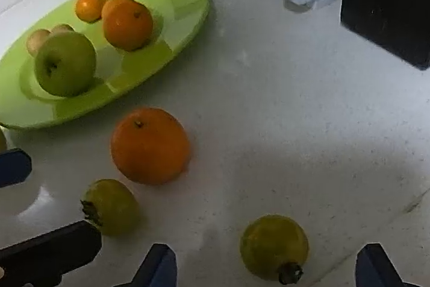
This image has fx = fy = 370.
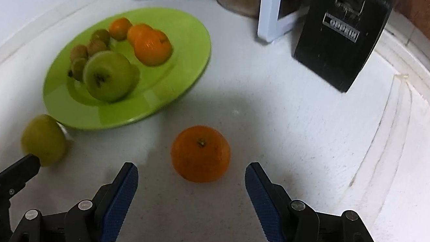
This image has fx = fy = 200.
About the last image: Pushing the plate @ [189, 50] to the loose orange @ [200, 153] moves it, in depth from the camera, closer
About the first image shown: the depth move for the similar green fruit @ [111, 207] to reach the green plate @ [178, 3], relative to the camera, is farther
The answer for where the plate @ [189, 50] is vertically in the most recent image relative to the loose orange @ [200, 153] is up.
